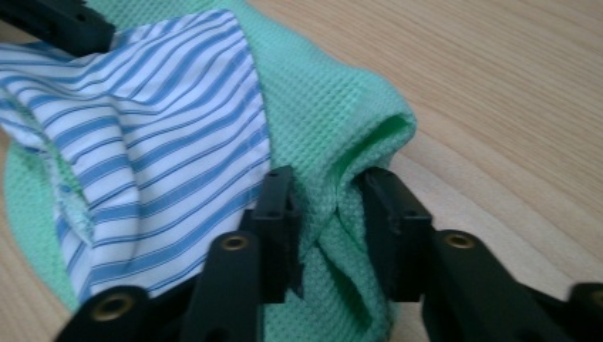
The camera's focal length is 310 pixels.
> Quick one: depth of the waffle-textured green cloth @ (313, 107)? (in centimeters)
roughly 9.3cm
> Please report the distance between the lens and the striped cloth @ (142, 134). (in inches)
roughly 3.9in
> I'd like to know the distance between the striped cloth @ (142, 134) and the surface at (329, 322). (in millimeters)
roughly 79mm
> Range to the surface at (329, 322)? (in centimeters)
roughly 7.9cm
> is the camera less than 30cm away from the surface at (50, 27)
yes
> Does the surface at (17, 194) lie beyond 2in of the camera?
yes
